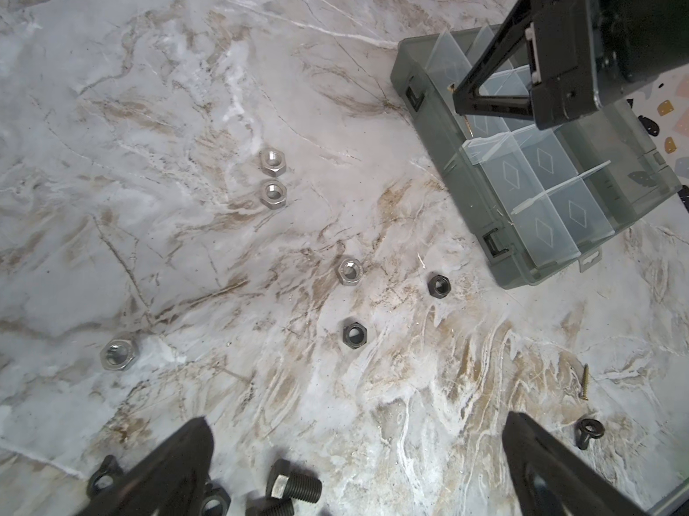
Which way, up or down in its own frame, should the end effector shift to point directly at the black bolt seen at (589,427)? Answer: down
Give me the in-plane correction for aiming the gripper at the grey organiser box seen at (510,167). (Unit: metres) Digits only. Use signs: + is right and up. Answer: (0.179, 0.030)
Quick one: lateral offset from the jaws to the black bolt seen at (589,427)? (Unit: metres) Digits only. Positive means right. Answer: 0.251
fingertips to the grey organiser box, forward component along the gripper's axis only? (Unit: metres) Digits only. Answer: 0.292
